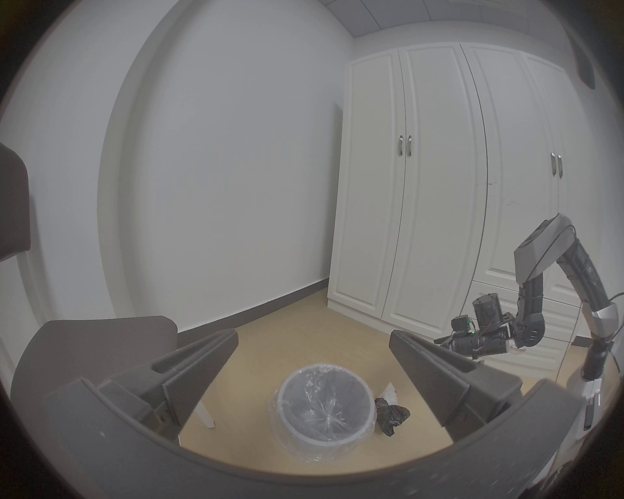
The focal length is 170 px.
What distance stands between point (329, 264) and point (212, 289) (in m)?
0.966

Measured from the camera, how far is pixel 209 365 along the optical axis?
2.42 inches

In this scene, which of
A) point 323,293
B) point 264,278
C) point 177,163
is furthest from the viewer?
point 323,293

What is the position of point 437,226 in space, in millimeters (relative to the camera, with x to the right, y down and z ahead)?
(590, -110, 673)

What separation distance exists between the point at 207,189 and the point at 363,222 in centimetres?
79.8

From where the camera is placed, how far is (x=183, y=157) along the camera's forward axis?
511 millimetres

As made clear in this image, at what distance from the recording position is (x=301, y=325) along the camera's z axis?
0.960 metres

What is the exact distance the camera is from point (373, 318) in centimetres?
94.7

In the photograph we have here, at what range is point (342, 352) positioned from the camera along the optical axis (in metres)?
0.756

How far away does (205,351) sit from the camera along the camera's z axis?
0.062m

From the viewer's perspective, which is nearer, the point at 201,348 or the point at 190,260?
the point at 201,348

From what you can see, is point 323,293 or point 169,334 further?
point 323,293

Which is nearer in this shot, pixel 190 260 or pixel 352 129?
pixel 190 260

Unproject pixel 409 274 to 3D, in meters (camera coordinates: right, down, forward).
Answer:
(0.504, 0.125, 0.785)

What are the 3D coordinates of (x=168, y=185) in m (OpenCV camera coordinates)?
(-0.545, -0.246, 0.496)

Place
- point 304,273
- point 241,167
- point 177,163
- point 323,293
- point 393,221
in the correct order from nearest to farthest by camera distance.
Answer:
point 177,163
point 241,167
point 393,221
point 304,273
point 323,293

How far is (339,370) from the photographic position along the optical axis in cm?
40.4

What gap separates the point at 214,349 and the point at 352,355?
0.853 meters

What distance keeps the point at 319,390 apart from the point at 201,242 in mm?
703

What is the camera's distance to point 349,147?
0.904m

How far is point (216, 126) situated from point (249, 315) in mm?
982

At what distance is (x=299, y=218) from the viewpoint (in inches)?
42.39

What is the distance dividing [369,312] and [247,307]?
72.4cm
